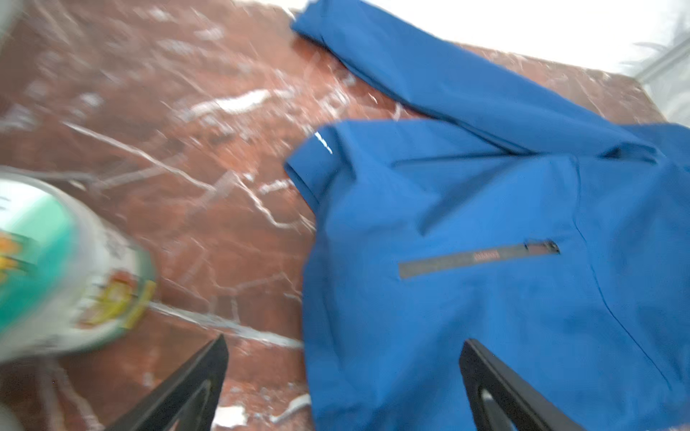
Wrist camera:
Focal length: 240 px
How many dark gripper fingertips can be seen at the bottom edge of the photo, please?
Two
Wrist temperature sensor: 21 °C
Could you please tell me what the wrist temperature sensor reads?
21 °C
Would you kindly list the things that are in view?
There is a blue garment or cloth with a dark strip on it, a blurry white and green rounded object with colourful markings, and two dark gripper fingertips.
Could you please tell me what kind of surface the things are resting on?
A reddish-brown marbled surface with pale veins
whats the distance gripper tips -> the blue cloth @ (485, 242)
around 7 inches
